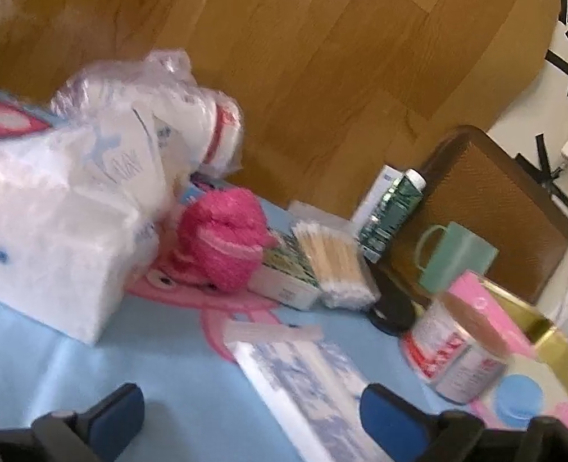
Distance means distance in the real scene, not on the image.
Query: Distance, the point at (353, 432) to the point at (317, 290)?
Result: 116 mm
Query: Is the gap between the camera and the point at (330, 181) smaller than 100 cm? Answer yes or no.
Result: yes
